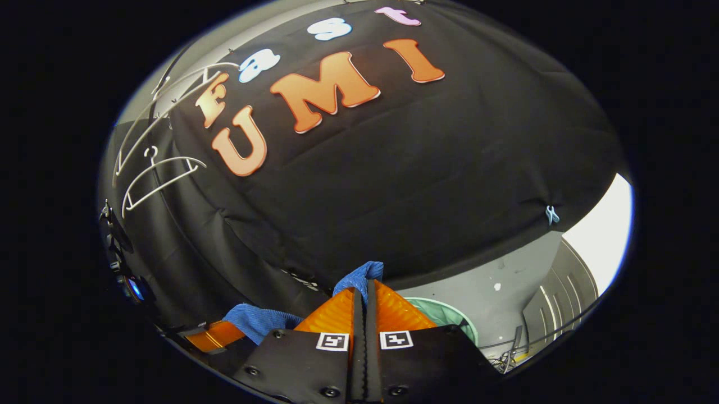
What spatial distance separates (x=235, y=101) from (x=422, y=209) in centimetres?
105.6

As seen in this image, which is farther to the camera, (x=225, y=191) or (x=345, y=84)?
(x=225, y=191)

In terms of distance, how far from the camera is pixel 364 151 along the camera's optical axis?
0.659 metres

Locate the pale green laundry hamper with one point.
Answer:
(450, 317)

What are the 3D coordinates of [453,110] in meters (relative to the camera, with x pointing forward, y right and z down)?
(0.557, 0.369, -0.435)

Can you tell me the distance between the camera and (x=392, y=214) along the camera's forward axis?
79.0 cm

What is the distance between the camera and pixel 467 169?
0.668 metres

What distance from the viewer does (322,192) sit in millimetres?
743

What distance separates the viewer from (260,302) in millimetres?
860

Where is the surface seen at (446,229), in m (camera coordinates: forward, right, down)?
(0.818, 0.424, 0.131)

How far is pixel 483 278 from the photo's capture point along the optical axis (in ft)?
2.667

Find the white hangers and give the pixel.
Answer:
[160, 177]

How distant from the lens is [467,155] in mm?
638

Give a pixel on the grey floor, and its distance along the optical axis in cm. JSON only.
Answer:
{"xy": [505, 280], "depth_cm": 69.0}

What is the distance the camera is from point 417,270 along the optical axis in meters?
0.970

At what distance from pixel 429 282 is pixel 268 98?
144.1 centimetres

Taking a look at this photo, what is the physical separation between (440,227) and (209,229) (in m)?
1.153

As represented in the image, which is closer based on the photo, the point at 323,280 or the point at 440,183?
the point at 440,183

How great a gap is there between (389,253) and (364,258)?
0.463 feet

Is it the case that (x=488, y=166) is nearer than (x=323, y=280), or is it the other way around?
(x=488, y=166)
